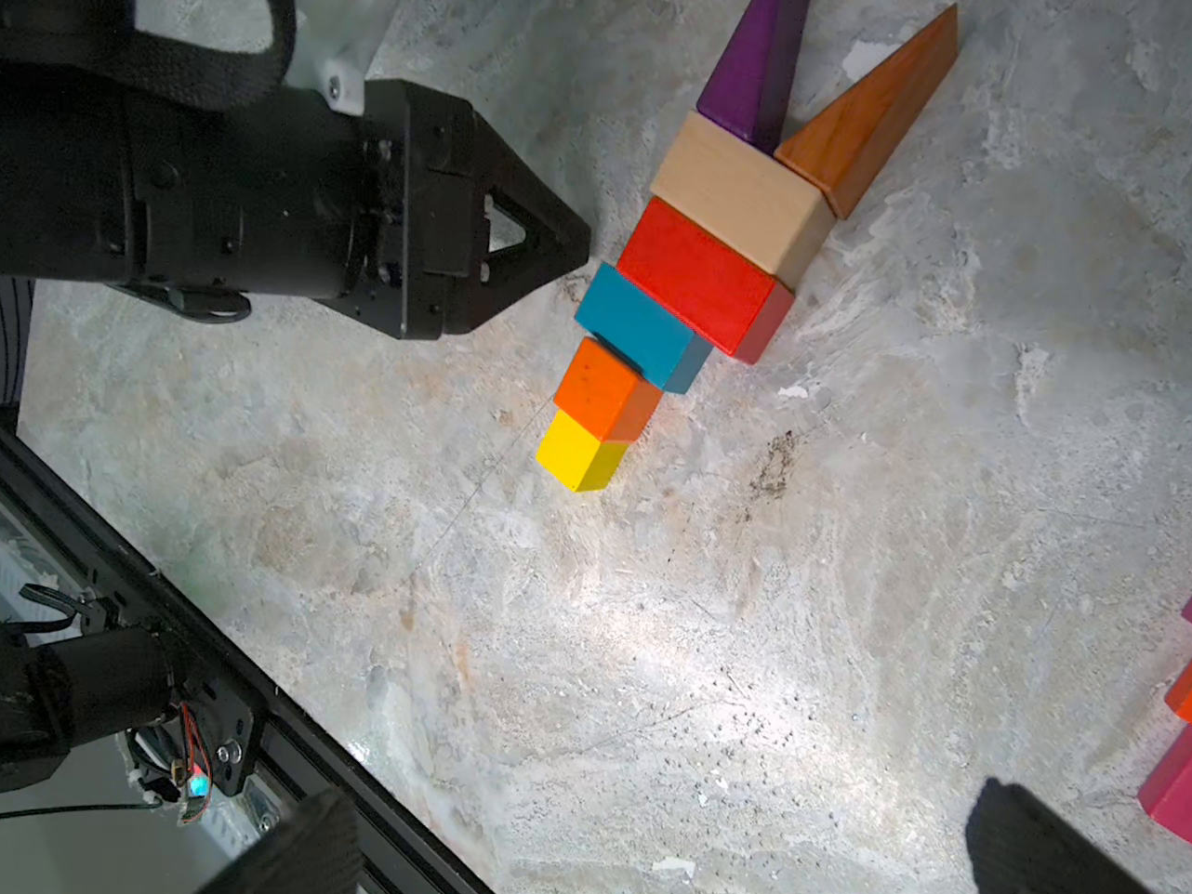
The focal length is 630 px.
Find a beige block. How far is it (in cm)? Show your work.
Location: (727, 185)
Edges: (670, 148), (819, 249)
Size in pixels = √((819 − 670)² + (249 − 148)²) = 180 px
Actual size ≈ 6.4 cm
Depth = focal length × actual size / size in pixels = 630 × 6.4 / 180 = 22.4 cm
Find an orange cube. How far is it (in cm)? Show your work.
Location: (610, 398)
Edges: (570, 367), (644, 427)
Size in pixels = √((644 − 570)² + (427 − 367)²) = 95 px
Actual size ≈ 3.8 cm
Depth = focal length × actual size / size in pixels = 630 × 3.8 / 95 = 25.2 cm
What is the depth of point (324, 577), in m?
0.356
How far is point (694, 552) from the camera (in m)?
0.265
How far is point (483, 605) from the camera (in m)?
0.312
